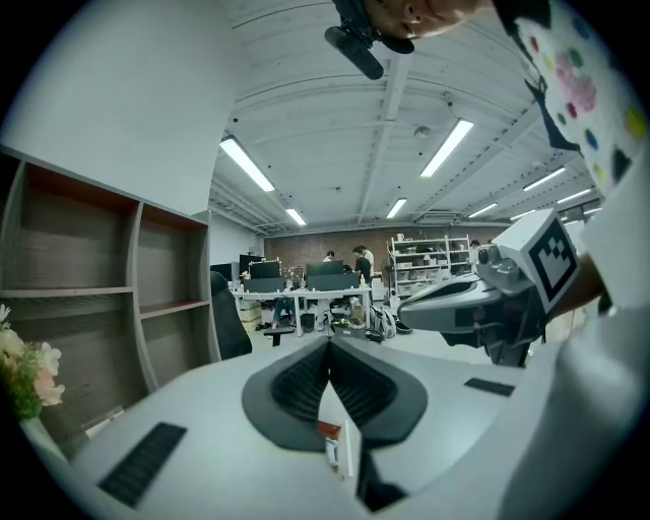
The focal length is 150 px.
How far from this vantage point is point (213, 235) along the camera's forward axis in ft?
11.08

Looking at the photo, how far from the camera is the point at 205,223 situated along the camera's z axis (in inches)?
17.54

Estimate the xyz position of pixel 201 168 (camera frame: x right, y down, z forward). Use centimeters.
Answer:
(-57.1, -42.8, 52.0)

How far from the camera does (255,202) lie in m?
3.47

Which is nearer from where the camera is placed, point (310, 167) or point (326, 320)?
point (310, 167)

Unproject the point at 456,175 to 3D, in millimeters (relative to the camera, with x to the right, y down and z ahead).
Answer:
(2762, -1847, 2431)

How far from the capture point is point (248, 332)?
2.59 meters

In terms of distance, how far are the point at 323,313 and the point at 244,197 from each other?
2.98 metres

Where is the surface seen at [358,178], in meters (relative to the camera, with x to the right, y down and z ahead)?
(0.629, -1.683, 2.836)

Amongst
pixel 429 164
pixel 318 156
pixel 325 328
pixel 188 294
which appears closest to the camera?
pixel 188 294

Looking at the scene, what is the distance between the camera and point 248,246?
4.75 metres

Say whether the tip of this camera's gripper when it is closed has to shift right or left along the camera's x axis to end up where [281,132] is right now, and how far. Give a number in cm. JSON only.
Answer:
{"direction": "left", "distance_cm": 59.4}

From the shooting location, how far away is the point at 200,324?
1.433ft

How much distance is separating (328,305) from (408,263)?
3.06m

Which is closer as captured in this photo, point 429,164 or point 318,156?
point 429,164

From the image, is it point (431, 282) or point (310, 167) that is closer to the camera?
point (310, 167)

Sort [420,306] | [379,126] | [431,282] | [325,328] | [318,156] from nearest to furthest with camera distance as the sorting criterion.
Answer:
[420,306] < [379,126] < [318,156] < [325,328] < [431,282]

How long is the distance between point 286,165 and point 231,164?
930 millimetres

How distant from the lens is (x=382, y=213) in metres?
4.23

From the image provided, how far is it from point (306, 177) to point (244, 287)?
2391 mm

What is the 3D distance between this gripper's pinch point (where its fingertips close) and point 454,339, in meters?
0.14

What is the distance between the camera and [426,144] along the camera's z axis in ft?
5.84

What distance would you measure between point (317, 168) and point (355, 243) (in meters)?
2.67

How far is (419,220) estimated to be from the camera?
14.482ft

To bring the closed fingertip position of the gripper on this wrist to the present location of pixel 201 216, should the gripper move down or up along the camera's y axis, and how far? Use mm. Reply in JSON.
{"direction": "up", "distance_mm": 218}

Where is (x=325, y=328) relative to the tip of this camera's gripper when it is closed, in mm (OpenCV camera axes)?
(-31, 1193, 2612)

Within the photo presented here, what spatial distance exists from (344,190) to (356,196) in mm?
436
